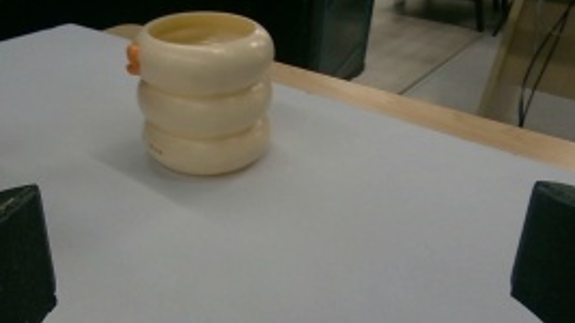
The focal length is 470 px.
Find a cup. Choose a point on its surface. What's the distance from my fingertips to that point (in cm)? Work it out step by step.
Where the fingertips would meet: at (286, 235), depth ≈ 11.2 cm
Cup: at (205, 91), depth ≈ 31.5 cm
Forward = object depth - fingertip depth = 31.5 - 11.2 = 20.3 cm
Right of the fingertips ≈ -3.8 cm
Down from the fingertips ≈ -8.5 cm
Total distance = sqrt(forward^2 + right^2 + down^2) = sqrt(20.3^2 + (-3.8)^2 + (-8.5)^2) = 22.3 cm
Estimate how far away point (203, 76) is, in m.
0.307
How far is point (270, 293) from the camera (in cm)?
26.6
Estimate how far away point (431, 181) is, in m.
0.359
